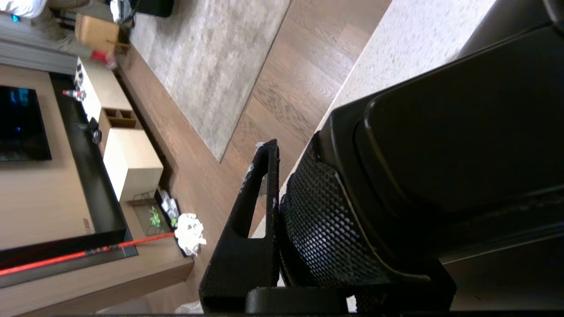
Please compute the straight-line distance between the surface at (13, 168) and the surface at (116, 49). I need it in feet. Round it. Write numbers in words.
Seven feet
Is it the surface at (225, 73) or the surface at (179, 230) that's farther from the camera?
The surface at (179, 230)
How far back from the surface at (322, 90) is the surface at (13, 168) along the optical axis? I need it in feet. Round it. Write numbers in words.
Three feet
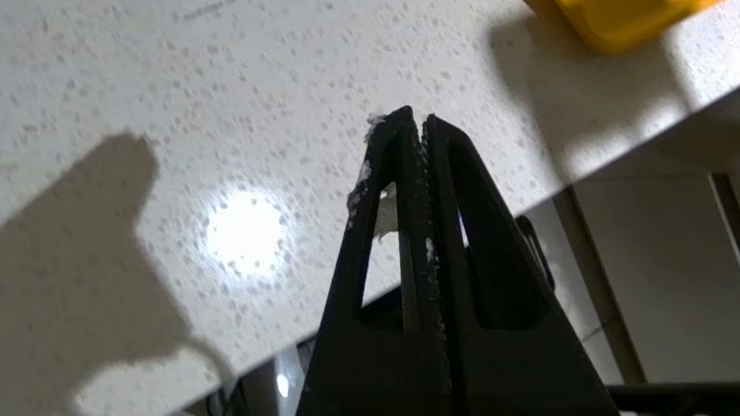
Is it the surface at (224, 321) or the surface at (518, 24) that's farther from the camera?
The surface at (518, 24)
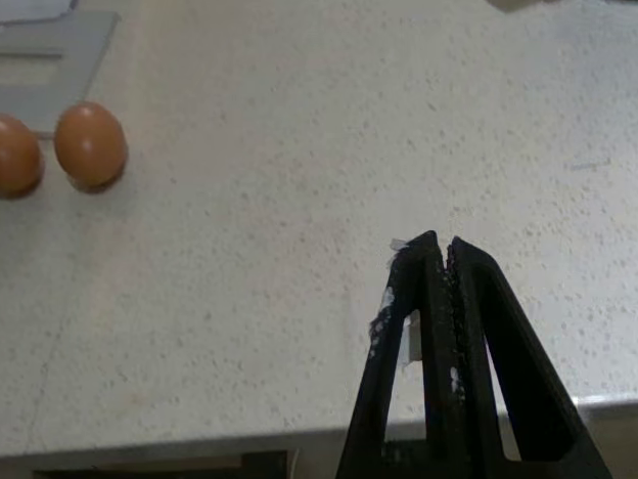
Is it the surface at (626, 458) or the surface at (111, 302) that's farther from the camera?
The surface at (626, 458)
